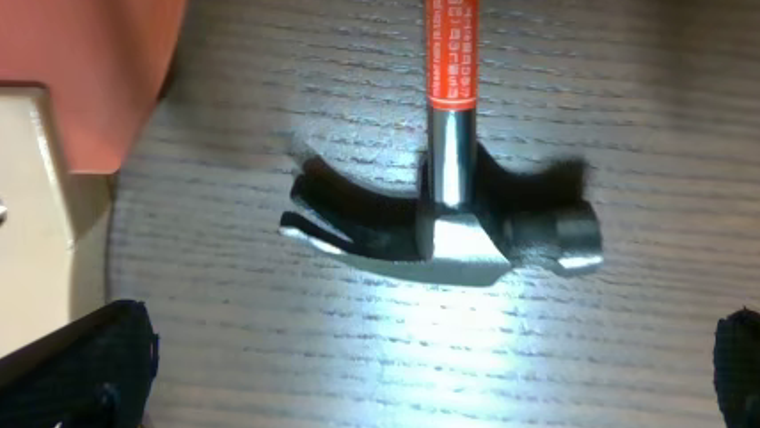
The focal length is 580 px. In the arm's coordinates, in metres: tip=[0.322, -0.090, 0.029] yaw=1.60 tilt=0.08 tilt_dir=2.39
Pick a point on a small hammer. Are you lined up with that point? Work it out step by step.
Small hammer: at (494, 221)
Spot straight below the gripper: (425, 247)
Offset right in the image ≈ 0.015 m
Offset up in the image ≈ 0.005 m
Image right, in the arm's axes = (cos(yaw), sin(yaw)) = (cos(1.60), sin(1.60)) = (-0.029, 1.000)
Image up, in the arm's axes = (-sin(yaw), cos(yaw)) = (-1.000, -0.029)
Move = offset right × image right + offset up × image up = 0.015 × (-0.029, 1.000) + 0.005 × (-1.000, -0.029) = (-0.005, 0.015) m
Goal = tip + move = (0.322, -0.090) + (-0.005, 0.015) = (0.317, -0.075) m
Distance to move = √((-0.005)² + 0.015²) = 0.016 m
Lined up (within 0.02 m)? 0.016 < 0.02, so yes
